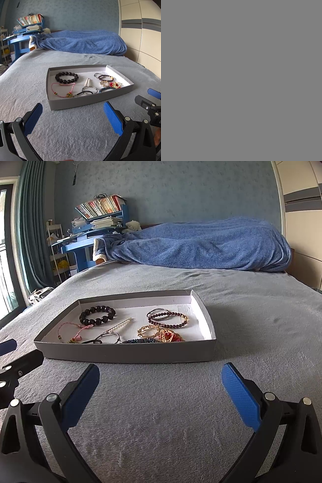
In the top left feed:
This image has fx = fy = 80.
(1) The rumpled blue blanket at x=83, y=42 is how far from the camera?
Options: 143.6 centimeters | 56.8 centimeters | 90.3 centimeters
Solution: 90.3 centimeters
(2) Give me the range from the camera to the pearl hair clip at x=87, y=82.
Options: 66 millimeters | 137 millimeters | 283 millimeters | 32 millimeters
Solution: 283 millimeters
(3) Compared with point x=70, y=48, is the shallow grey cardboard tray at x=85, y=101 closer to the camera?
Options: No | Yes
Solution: Yes
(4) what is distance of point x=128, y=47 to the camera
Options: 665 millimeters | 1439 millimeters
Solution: 1439 millimeters
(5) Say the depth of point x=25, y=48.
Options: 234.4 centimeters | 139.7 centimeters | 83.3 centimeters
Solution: 139.7 centimeters
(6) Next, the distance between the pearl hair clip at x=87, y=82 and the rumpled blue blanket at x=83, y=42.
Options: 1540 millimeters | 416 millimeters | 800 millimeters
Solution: 800 millimeters
